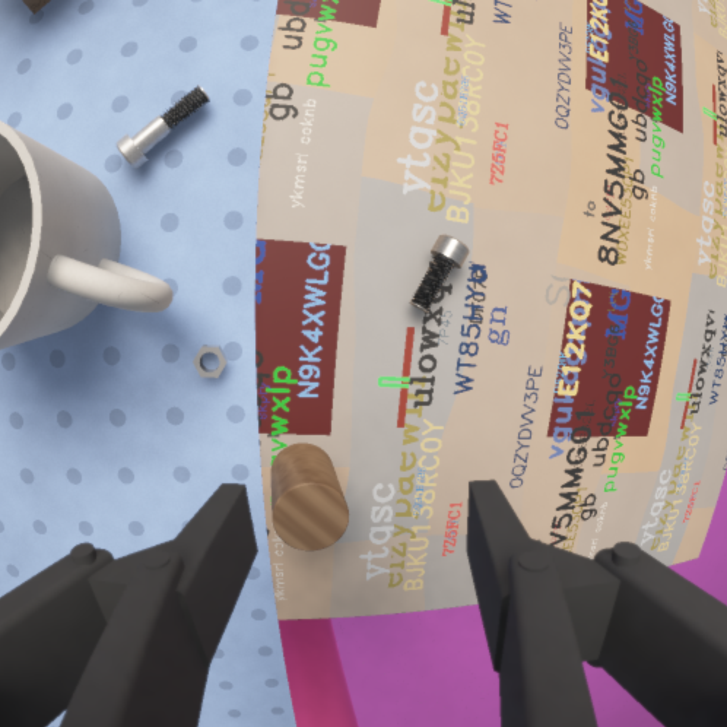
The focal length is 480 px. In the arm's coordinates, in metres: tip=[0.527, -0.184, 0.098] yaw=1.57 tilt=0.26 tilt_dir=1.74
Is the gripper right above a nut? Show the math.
Nut: at (203, 368)
Going straight down, the gripper lands at: (310, 391)
Gap right in the picture ≈ -0.046 m
Gap up in the picture ≈ 0.015 m
Picture right, in the arm's axes = (cos(yaw), sin(yaw)) = (cos(1.57), sin(1.57)) = (0.001, 1.000)
Picture up, in the arm's axes = (-sin(yaw), cos(yaw)) = (-1.000, 0.001)
Move = gap right * picture right + gap up * picture up = -0.046 * (0.001, 1.000) + 0.015 * (-1.000, 0.001) = (-0.015, -0.046) m
Goal = tip + move = (0.527, -0.184) + (-0.015, -0.046) = (0.512, -0.230) m
Length of the move = sqrt((-0.015)^2 + (-0.046)^2) = 0.048 m
Lined up (within 0.02 m)? 0.048 >= 0.02, so no
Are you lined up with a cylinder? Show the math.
Cylinder: at (307, 498)
Going straight down, the gripper lands at: (310, 391)
Gap right in the picture ≈ -0.007 m
Gap up in the picture ≈ -0.029 m
Picture right, in the arm's axes = (cos(yaw), sin(yaw)) = (cos(1.57), sin(1.57)) = (0.001, 1.000)
Picture up, in the arm's axes = (-sin(yaw), cos(yaw)) = (-1.000, 0.001)
Move = gap right * picture right + gap up * picture up = -0.007 * (0.001, 1.000) + (-0.029) * (-1.000, 0.001) = (0.029, -0.007) m
Goal = tip + move = (0.527, -0.184) + (0.029, -0.007) = (0.556, -0.191) m
Length of the move = sqrt(0.029^2 + (-0.007)^2) = 0.030 m
Lined up (within 0.02 m)? 0.030 >= 0.02, so no
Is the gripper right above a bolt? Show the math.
Bolt: at (440, 269)
Going straight down, the gripper lands at: (310, 391)
Gap right in the picture ≈ 0.057 m
Gap up in the picture ≈ 0.053 m
Picture right, in the arm's axes = (cos(yaw), sin(yaw)) = (cos(1.57), sin(1.57)) = (0.001, 1.000)
Picture up, in the arm's axes = (-sin(yaw), cos(yaw)) = (-1.000, 0.001)
Move = gap right * picture right + gap up * picture up = 0.057 * (0.001, 1.000) + 0.053 * (-1.000, 0.001) = (-0.053, 0.057) m
Goal = tip + move = (0.527, -0.184) + (-0.053, 0.057) = (0.474, -0.127) m
Length of the move = sqrt((-0.053)^2 + 0.057^2) = 0.078 m
Lined up (within 0.02 m)? 0.078 >= 0.02, so no
